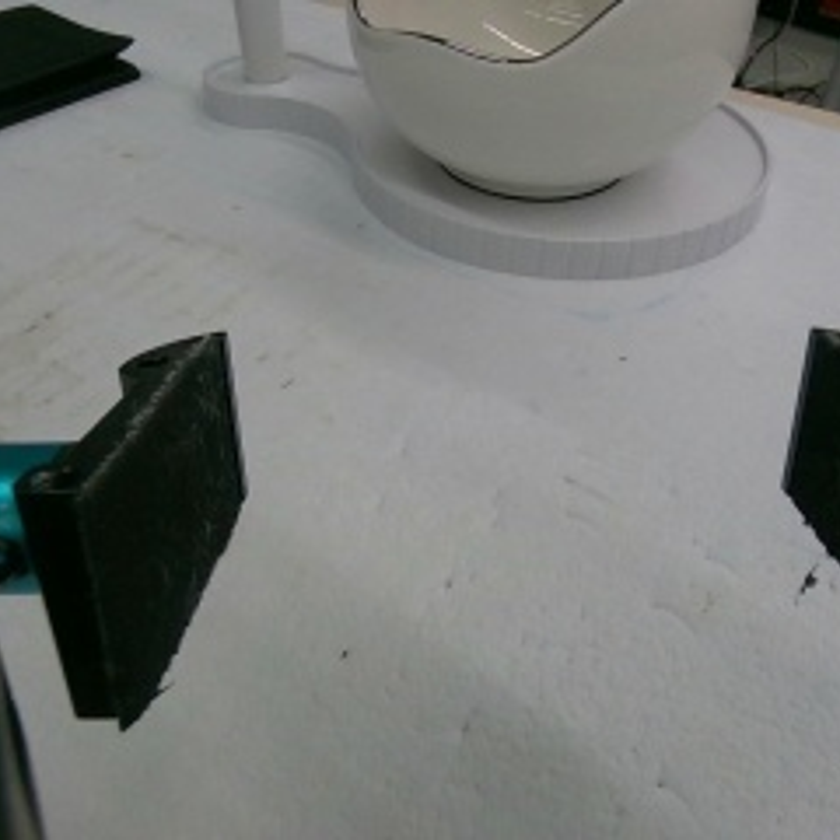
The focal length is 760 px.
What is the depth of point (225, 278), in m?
0.254
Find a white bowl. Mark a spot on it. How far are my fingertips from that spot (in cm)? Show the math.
Where the fingertips would meet: at (513, 477), depth ≈ 11.2 cm
White bowl: at (544, 92), depth ≈ 21.7 cm
Forward = object depth − fingertip depth = 21.7 − 11.2 = 10.5 cm
Right of the fingertips ≈ 1.7 cm
Down from the fingertips ≈ -10.2 cm
Straight-line distance = √(forward² + right² + down²) = √(10.5² + 1.7² + (-10.2)²) = 14.7 cm
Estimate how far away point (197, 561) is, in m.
0.101
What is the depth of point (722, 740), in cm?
14.3
